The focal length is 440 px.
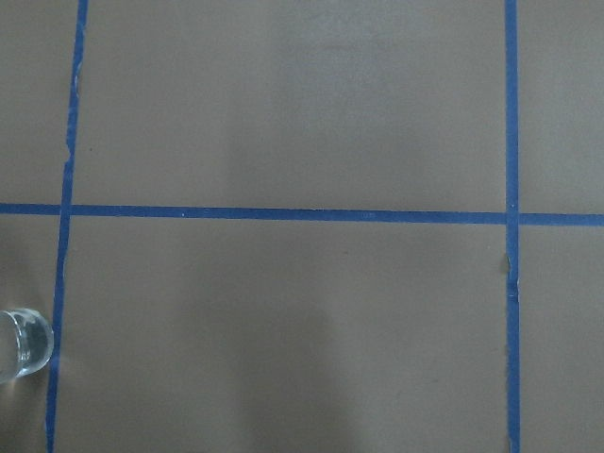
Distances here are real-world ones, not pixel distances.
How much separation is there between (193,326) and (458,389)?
235 millimetres

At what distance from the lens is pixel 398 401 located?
1.218 ft

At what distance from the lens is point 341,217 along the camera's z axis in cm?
38.7

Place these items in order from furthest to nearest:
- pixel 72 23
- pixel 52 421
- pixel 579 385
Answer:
pixel 72 23
pixel 52 421
pixel 579 385

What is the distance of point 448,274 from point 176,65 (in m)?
0.313

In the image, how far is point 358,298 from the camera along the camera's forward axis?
0.380 meters

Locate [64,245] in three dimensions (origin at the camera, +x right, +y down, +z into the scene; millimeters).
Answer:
(-222, 19, 407)

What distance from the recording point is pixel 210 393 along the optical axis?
385mm

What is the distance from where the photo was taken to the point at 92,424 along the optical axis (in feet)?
1.285

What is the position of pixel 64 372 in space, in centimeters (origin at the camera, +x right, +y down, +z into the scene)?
(-21.8, 13.5, 39.8)

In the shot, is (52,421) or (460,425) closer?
(460,425)

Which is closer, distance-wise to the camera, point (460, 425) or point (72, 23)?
point (460, 425)

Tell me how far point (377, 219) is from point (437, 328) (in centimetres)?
10.7

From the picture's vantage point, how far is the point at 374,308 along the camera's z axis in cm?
37.9

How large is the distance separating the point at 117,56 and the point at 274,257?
244mm

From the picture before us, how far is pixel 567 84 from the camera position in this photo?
1.243 ft

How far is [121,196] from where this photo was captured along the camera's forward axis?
1.331 ft

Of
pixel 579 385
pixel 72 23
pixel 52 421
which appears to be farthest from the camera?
pixel 72 23

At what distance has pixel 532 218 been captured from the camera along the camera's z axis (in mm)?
373

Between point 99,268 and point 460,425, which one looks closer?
point 460,425

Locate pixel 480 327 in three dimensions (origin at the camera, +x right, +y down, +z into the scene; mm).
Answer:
(151, 87, 370)

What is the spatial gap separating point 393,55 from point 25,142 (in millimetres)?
356

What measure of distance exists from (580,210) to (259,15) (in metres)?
0.334
